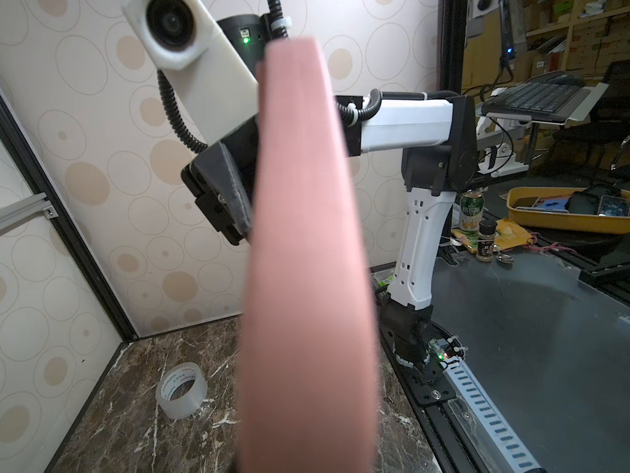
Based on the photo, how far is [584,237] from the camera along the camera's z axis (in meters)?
1.028

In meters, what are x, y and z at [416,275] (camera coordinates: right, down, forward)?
(0.172, 0.062, 0.476)

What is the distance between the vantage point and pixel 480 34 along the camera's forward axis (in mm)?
640

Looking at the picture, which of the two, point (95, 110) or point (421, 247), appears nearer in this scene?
point (421, 247)

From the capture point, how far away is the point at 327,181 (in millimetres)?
61

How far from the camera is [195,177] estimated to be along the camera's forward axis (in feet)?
0.533

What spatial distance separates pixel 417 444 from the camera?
68 mm

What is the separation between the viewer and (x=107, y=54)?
1.729 ft

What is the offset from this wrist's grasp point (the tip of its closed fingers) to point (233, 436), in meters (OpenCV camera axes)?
(-0.144, 0.301, 0.391)

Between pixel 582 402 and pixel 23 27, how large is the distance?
1.216 m

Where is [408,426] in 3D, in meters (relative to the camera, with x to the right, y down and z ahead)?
(0.024, 0.047, 0.072)

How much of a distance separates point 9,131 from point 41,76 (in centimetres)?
13.7

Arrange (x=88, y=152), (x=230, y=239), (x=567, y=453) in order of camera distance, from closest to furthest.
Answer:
(x=230, y=239) → (x=567, y=453) → (x=88, y=152)

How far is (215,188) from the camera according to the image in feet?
0.437

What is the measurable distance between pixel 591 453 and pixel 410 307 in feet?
0.948

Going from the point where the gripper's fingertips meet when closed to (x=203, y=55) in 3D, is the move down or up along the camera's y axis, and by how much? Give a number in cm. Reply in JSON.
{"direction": "up", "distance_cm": 14.2}

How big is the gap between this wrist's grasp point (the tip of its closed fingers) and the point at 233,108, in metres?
0.152

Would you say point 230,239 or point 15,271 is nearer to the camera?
point 230,239

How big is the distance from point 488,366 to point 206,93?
0.637 meters

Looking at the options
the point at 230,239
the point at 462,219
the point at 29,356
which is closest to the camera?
the point at 230,239

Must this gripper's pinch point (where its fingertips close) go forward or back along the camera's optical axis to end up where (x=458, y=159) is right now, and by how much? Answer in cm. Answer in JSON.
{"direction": "forward", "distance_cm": 31.4}

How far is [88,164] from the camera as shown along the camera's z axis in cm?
60.2

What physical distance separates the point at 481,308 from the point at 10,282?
1.043 meters

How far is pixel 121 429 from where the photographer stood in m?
0.518

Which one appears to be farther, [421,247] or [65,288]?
[65,288]

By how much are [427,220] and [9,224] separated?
82.4 centimetres

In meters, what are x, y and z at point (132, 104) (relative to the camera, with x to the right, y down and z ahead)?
(-0.423, -0.284, 0.570)
